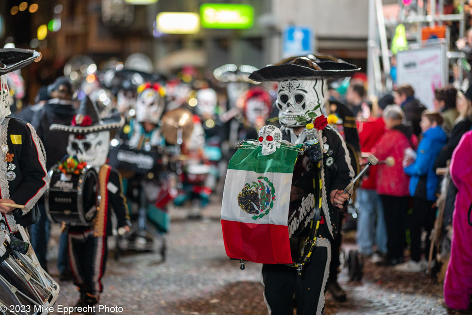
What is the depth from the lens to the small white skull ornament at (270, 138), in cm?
751.6
